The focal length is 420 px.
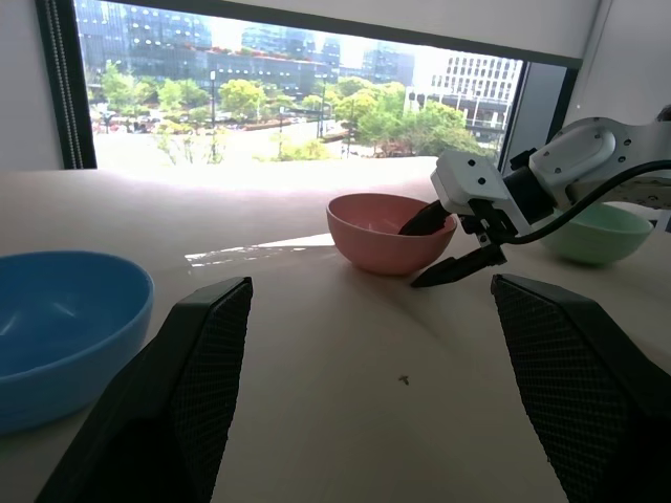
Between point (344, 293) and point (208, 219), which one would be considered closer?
point (344, 293)

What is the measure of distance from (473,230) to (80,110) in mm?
830

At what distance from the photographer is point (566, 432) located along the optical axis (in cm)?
7.3

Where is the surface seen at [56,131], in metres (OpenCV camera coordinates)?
(-0.531, -0.222, 0.777)

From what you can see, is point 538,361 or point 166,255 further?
point 166,255

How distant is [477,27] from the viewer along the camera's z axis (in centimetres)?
105.0

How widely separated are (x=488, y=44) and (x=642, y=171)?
963 millimetres

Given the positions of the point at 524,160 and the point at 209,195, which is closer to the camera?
the point at 524,160

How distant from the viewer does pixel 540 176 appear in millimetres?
331

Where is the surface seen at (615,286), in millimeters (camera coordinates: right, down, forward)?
(285, 38, 434)

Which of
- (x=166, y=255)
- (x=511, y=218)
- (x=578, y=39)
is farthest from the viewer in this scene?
(x=578, y=39)

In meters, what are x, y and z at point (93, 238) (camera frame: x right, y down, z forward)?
(-0.249, -0.012, 0.420)

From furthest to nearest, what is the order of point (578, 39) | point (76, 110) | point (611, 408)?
point (578, 39)
point (76, 110)
point (611, 408)

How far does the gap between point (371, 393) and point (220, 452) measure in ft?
0.609

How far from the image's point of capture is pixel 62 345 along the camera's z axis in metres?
0.264

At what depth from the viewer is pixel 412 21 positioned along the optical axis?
95.9 cm

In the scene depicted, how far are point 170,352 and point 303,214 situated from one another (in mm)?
481

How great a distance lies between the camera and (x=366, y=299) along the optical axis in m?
0.358

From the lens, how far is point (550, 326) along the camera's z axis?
0.255ft

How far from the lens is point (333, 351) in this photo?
0.287 metres

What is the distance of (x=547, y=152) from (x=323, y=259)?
8.66 inches

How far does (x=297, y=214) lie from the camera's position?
541 mm

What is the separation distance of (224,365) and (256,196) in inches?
20.79
